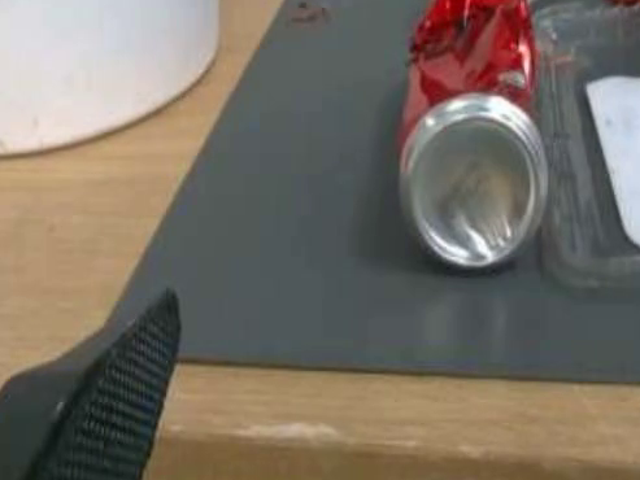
What is the direct line distance between point (560, 144) and the red soda can at (474, 122)? [millimeters]
103

Please tell me the depth of the red soda can at (474, 122) as seen from the camera. [millimeters]
219

Report the depth value at point (549, 40). [millimeters]
368

Find the depth of point (369, 14). [millimeters]
457

Depth to point (46, 126), please. [millimeters]
348

